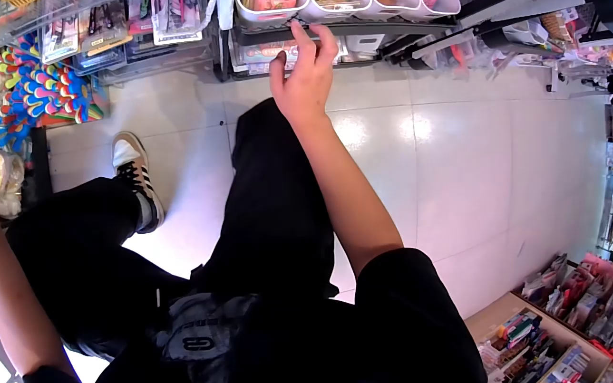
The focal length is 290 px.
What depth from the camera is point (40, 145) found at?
558 millimetres

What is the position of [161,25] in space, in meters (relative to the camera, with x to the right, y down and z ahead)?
(-0.191, -0.227, 0.317)

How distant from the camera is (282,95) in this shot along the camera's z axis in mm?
403

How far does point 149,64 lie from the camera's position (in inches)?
25.69

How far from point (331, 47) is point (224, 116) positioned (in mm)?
498

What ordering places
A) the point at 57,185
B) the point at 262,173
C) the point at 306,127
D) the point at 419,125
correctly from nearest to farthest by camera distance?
the point at 306,127 → the point at 262,173 → the point at 57,185 → the point at 419,125

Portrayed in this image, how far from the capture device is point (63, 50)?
27.9 centimetres

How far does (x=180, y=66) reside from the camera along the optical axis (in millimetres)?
684

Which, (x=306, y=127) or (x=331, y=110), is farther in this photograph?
(x=331, y=110)

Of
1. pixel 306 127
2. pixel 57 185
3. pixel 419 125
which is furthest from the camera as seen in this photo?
pixel 419 125

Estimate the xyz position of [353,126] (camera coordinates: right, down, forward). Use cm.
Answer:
(15.2, -20.2, 90.7)

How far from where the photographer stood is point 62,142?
0.639 meters

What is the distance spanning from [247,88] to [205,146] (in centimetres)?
20.1

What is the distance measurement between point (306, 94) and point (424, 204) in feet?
2.540

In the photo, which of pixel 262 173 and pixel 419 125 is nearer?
pixel 262 173

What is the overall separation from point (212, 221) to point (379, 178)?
0.558 m

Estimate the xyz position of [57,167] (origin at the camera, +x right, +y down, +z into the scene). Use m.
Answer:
(-0.750, -0.058, 0.652)

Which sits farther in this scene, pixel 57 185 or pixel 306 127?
pixel 57 185

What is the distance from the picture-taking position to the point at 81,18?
0.931 ft

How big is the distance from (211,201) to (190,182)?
8.0 cm

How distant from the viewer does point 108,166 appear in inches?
27.48

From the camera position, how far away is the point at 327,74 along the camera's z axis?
0.395m

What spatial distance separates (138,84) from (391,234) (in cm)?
73.7
